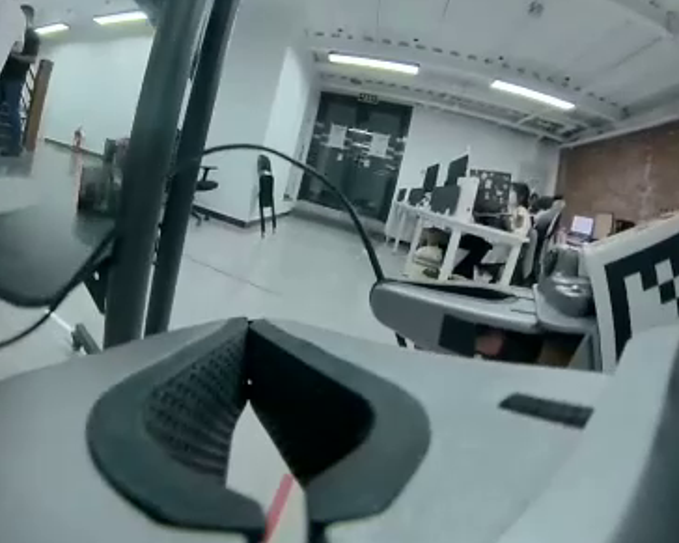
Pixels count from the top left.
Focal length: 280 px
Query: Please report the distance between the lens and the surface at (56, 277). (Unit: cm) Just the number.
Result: 18.2
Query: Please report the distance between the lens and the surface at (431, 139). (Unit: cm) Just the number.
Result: 470.3
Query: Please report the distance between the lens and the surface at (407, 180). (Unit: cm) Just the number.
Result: 491.9
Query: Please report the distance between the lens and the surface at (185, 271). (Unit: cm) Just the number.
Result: 165.1
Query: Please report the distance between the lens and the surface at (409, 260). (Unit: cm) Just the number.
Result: 335.1
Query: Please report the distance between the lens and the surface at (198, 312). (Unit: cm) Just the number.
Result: 131.6
